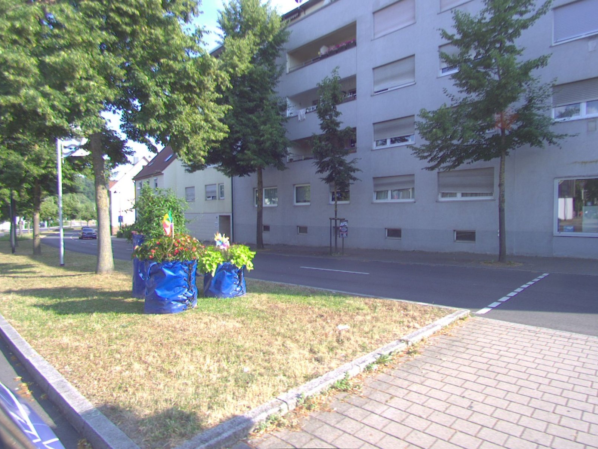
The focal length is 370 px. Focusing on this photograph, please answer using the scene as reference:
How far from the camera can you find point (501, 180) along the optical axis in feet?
48.2

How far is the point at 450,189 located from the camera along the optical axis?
1633cm

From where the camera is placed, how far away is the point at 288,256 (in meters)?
19.1

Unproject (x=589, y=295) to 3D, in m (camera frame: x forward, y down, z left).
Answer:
(7.35, 1.41, -5.92)

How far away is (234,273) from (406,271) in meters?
6.89

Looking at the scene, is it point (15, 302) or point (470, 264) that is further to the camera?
point (470, 264)

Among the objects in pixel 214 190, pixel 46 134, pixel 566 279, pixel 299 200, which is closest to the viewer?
pixel 566 279

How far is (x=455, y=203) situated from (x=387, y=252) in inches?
160

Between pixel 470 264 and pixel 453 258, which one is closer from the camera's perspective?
pixel 470 264

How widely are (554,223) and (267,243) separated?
17.1m

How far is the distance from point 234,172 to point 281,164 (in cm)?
428

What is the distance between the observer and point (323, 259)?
1724cm

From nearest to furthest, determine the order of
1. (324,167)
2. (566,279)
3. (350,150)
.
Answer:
1. (566,279)
2. (324,167)
3. (350,150)

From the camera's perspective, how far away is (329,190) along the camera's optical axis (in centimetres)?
2161

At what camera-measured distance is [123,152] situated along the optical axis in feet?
39.6

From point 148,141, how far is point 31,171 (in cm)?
863

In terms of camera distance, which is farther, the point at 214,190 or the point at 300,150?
the point at 214,190

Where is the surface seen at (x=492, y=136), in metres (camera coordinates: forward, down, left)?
(12.96, -3.04, -6.89)

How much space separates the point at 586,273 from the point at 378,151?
1075 centimetres

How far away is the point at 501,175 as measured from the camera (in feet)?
48.2

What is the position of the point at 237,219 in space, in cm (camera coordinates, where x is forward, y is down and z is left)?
(2843, -38, 464)

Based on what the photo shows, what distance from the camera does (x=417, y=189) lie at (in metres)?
17.4

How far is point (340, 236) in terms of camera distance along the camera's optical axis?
1790 centimetres
